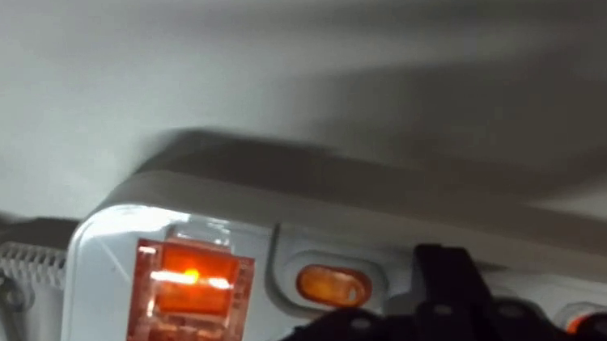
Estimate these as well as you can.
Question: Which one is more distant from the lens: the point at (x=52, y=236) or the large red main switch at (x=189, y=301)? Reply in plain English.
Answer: Of the point at (x=52, y=236) and the large red main switch at (x=189, y=301), the one with the larger depth is the point at (x=52, y=236).

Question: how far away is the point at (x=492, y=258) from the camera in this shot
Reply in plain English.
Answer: In camera coordinates, the point at (x=492, y=258) has a depth of 17.4 cm.

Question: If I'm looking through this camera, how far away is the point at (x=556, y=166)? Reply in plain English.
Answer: The point at (x=556, y=166) lies at roughly 19.8 cm from the camera.

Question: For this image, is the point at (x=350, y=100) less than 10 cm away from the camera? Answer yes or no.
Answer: no

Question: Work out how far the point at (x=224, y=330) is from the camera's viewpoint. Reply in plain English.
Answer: Judging by eye, the point at (x=224, y=330) is 17.4 cm from the camera.

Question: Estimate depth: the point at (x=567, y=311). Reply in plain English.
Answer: The point at (x=567, y=311) appears at a camera distance of 17.3 cm.

